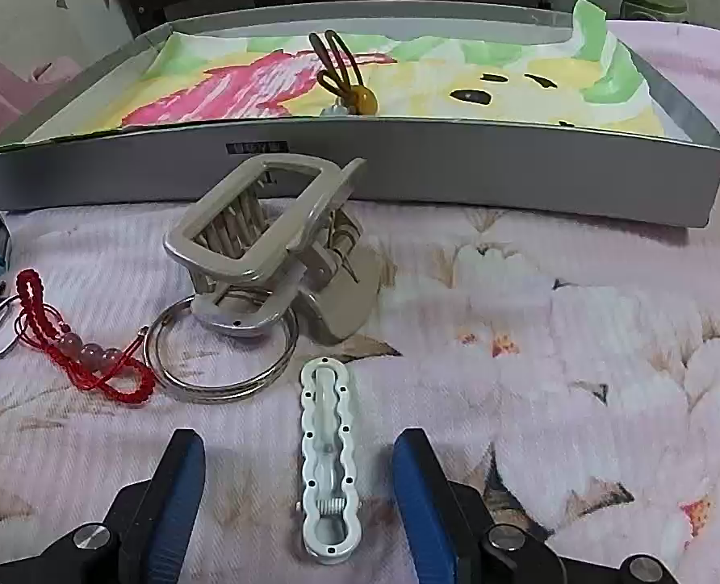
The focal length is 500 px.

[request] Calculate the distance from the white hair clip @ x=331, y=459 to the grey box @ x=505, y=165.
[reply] roughly 11.3cm
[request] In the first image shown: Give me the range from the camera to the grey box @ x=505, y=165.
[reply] roughly 16.4cm
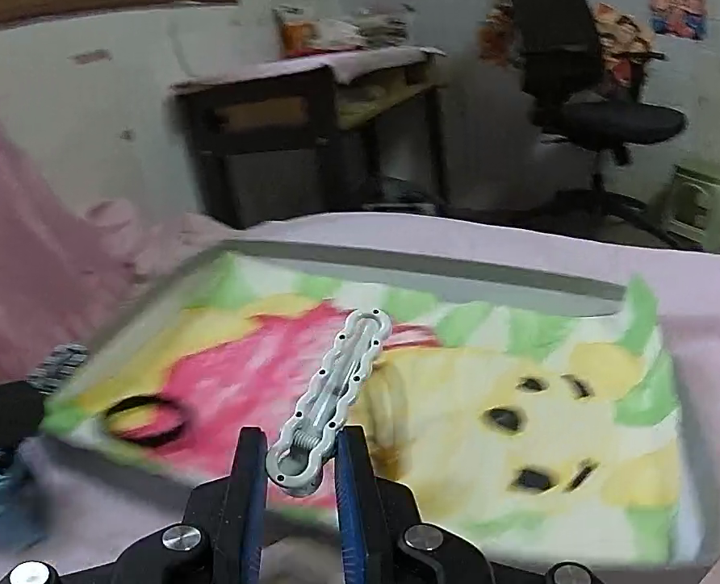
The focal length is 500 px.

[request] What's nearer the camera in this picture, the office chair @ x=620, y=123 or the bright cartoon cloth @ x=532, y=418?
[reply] the bright cartoon cloth
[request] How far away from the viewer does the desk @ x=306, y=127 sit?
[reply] roughly 98.0cm
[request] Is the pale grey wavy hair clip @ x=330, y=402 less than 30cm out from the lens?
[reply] yep
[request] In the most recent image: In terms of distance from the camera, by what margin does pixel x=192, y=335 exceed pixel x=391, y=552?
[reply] roughly 26.2cm
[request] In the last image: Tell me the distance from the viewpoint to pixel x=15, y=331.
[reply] roughly 52.9cm
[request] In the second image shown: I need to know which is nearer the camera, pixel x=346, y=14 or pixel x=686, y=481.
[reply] pixel x=686, y=481
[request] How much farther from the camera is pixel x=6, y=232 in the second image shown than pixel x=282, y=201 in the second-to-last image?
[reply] 34.8cm
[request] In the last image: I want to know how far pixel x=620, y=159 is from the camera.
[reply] roughly 147.7cm
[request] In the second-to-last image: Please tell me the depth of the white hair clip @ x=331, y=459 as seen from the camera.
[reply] roughly 11.4cm
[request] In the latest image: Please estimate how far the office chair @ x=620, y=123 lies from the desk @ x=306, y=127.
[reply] roughly 99.6cm
